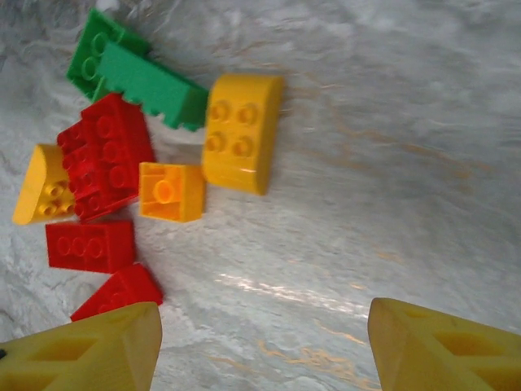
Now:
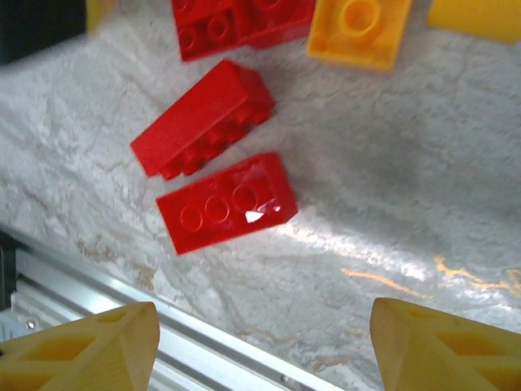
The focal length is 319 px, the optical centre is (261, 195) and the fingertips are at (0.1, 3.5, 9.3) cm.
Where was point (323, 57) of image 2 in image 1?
[149, 217]
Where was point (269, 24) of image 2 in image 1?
[120, 196]
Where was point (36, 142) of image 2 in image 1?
[5, 269]
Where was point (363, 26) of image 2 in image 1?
[170, 196]
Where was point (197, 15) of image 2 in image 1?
[81, 194]
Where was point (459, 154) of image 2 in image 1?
[254, 267]
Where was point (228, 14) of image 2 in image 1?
[99, 193]
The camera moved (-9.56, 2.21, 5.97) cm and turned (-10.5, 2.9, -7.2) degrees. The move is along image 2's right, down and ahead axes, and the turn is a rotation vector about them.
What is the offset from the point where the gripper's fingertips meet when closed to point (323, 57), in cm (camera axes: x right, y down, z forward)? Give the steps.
Same point in image 1: (149, 217)
Lens distortion: small
Without the rotation = (149, 217) rotated by (10.5, -2.9, 7.2) degrees = (131, 143)
Disparity in x = 131 − 323 = -192 px
Pixels from centre = 131 − 261 = -130 px
Depth = (focal length × move right − pixels from centre × move ahead) ÷ disparity = (319 × (-9.56) − (-130) × 5.97) ÷ (-192) = (-3049.64 − (-776.1)) ÷ (-192) = -2273.54 ÷ (-192) = 11.8 cm
Right of the camera = (x − centre x) × depth ÷ focal length = (323 − 261) × 11.8 ÷ 319 = 2.3 cm
Down from the camera = (y − centre y) × depth ÷ focal length = (57 − 195) × 11.8 ÷ 319 = -5.1 cm
Offset = (right, down, depth) − fingertips = (2.3, -5.1, 11.8) − (0.1, 3.5, 9.3) = (2.2, -8.6, 2.5) cm
Would closing now pinch that exact spot? no
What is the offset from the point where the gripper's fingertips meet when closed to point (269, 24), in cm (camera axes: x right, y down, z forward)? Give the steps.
Same point in image 1: (120, 196)
Lens distortion: small
Without the rotation = (120, 196) rotated by (10.5, -2.9, 7.2) degrees = (102, 117)
Disparity in x = 102 − 269 = -167 px
Pixels from centre = 102 − 261 = -159 px
Depth = (focal length × move right − pixels from centre × move ahead) ÷ disparity = (319 × (-9.56) − (-159) × 5.97) ÷ (-167) = (-3049.64 − (-949.23)) ÷ (-167) = -2100.41 ÷ (-167) = 12.6 cm
Right of the camera = (x − centre x) × depth ÷ focal length = (269 − 261) × 12.6 ÷ 319 = 0.3 cm
Down from the camera = (y − centre y) × depth ÷ focal length = (24 − 195) × 12.6 ÷ 319 = -6.8 cm
Offset = (right, down, depth) − fingertips = (0.3, -6.8, 12.6) − (0.1, 3.5, 9.3) = (0.2, -10.3, 3.3) cm
Would closing now pinch that exact spot? no
